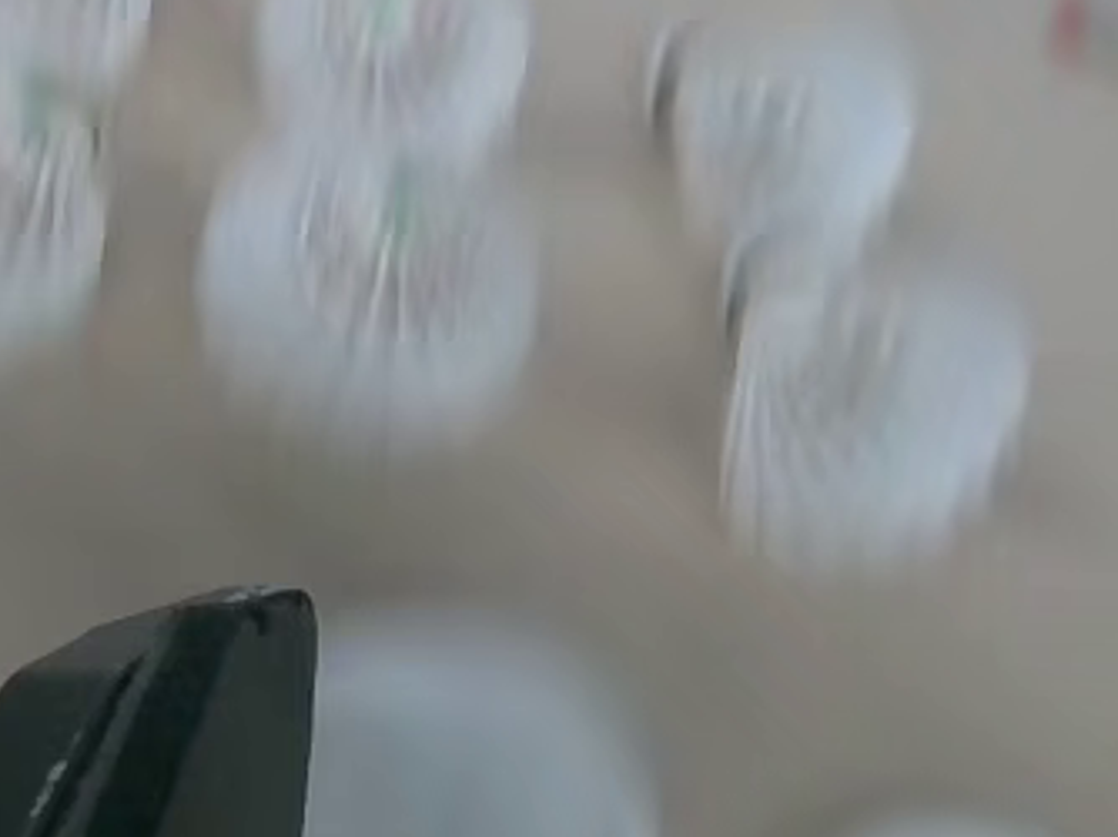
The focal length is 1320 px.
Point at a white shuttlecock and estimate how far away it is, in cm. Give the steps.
Location: (366, 276)
Endpoints: (199, 263), (532, 337)
Size in the image = √((532 - 199)² + (337 - 263)²) = 341 px
True size ≈ 7.3 cm
Depth = focal length × true size / size in the image = 1320 × 7.3 / 341 = 28.3 cm
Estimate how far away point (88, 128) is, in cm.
29.6
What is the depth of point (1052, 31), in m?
0.534
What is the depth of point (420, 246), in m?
0.302
